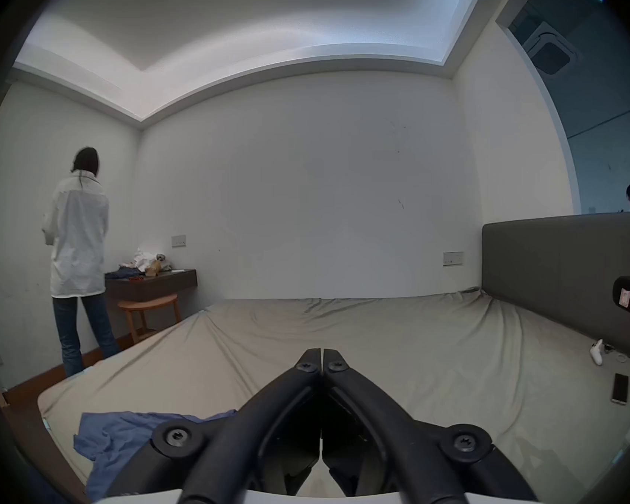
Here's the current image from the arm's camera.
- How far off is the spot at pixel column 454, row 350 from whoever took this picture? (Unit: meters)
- Roughly 0.611 m.
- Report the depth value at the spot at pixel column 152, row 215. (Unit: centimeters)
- About 166.2 cm.
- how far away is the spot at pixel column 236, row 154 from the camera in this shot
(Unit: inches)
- Depth: 59.7 in.
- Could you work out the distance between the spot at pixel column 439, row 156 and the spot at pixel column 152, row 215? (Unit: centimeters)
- That's roughly 256.4 cm.
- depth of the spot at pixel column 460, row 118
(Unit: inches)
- It's 48.7 in away.
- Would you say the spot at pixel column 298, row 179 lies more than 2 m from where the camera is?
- no
